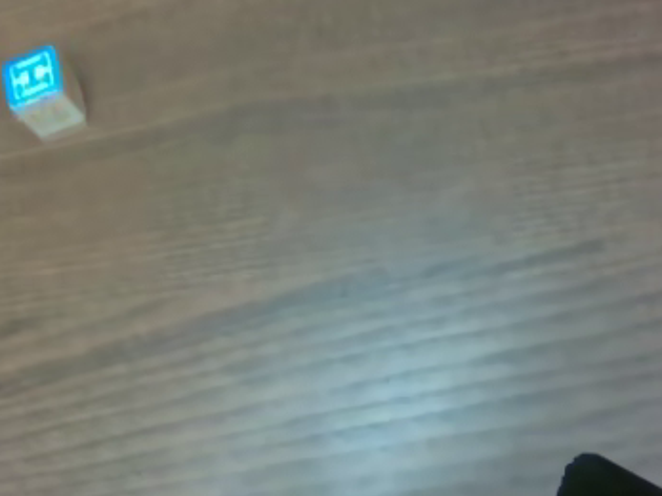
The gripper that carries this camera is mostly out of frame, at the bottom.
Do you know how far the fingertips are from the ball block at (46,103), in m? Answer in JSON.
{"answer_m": 0.276}

